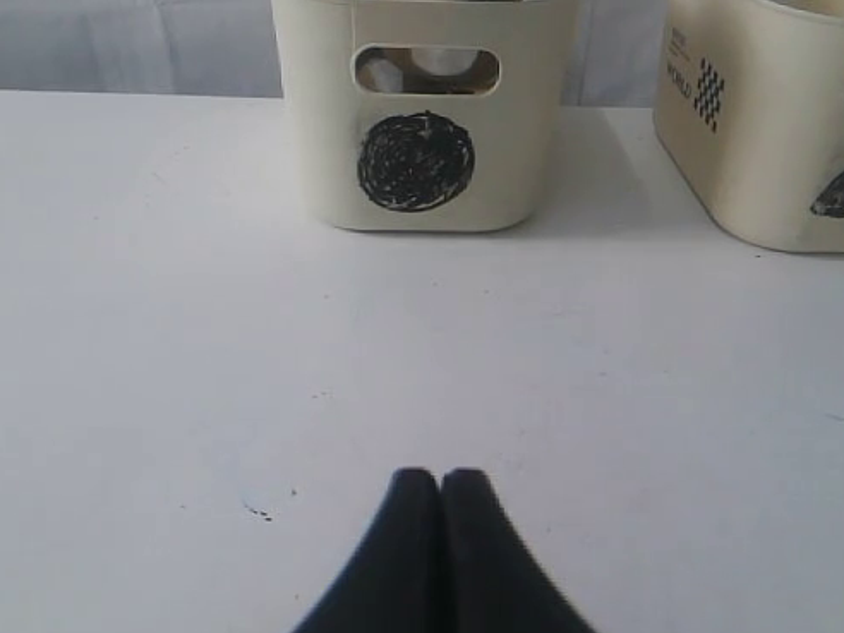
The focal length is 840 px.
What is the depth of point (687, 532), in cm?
33.3
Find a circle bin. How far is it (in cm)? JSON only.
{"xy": [390, 162], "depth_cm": 48.1}
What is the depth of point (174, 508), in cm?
33.2
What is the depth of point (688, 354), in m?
0.432
